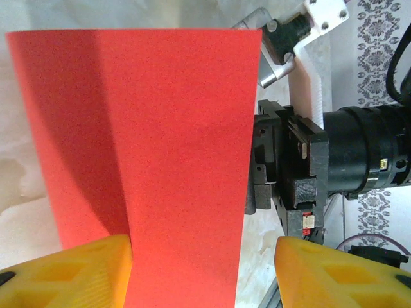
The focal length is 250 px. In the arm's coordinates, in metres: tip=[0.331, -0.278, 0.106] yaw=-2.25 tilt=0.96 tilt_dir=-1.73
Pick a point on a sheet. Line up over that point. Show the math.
Sheet: at (141, 128)
Going straight down, the gripper lands at: (195, 246)
Gap right in the image ~ -0.023 m
Gap up in the image ~ 0.043 m
Image right, in the arm's axes = (cos(yaw), sin(yaw)) = (cos(-2.25), sin(-2.25)) = (-0.628, -0.778)
Image up, in the arm's axes = (-sin(yaw), cos(yaw)) = (0.778, -0.628)
Move = gap right * image right + gap up * image up = -0.023 * (-0.628, -0.778) + 0.043 * (0.778, -0.628) = (0.048, -0.009) m
New position = tip + move = (0.331, -0.278) + (0.048, -0.009) = (0.379, -0.287) m
Distance to move = sqrt(0.048**2 + (-0.009)**2) = 0.049 m
Lined up already (within 0.02 m)? 0.049 >= 0.02, so no
